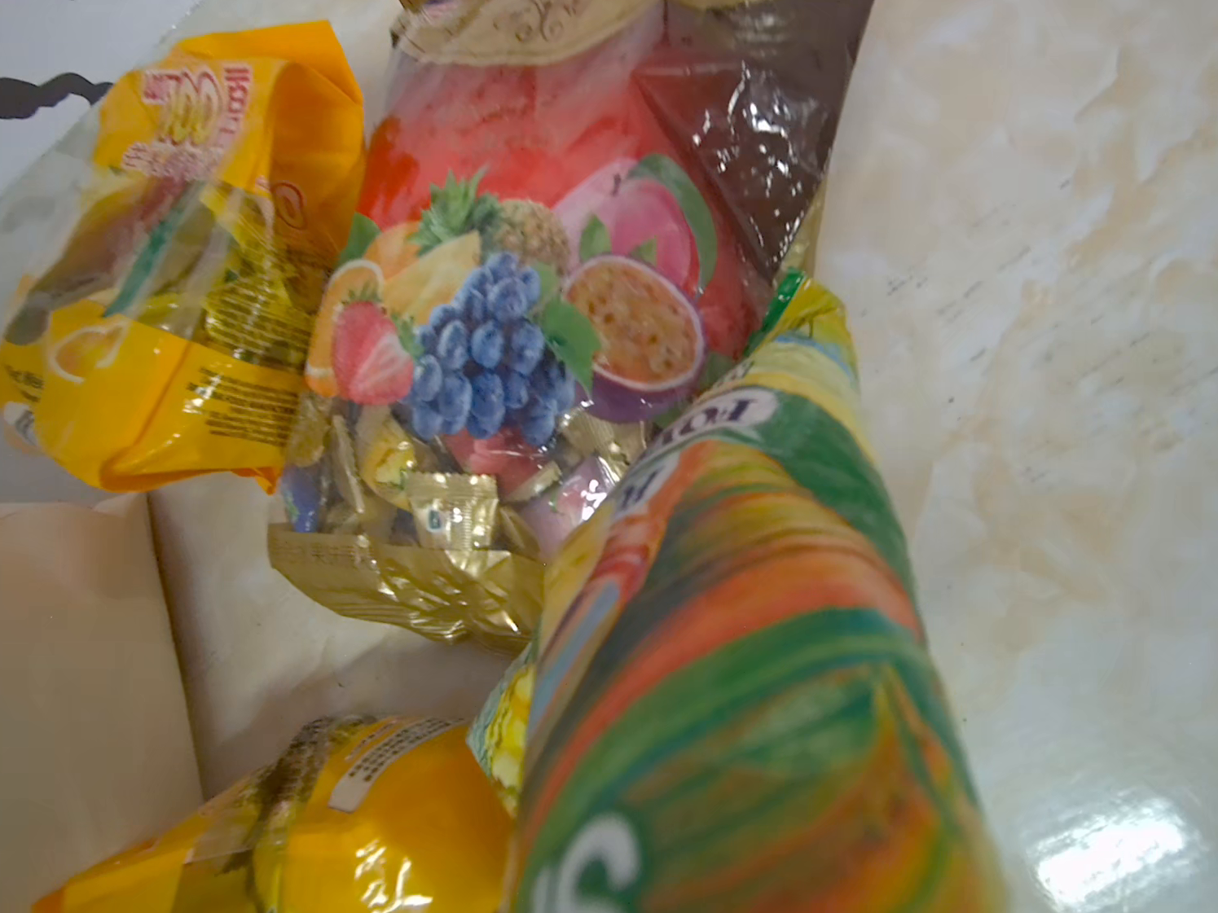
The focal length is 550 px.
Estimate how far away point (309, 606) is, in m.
0.230
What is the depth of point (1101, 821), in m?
0.138
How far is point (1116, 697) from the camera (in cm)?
14.3
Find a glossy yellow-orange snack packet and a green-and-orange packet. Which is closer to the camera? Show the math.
Glossy yellow-orange snack packet: pixel (155, 343), depth ≈ 18.0 cm
Green-and-orange packet: pixel (741, 787), depth ≈ 4.6 cm
Compare the depths: 4.6 < 18.0
Answer: green-and-orange packet
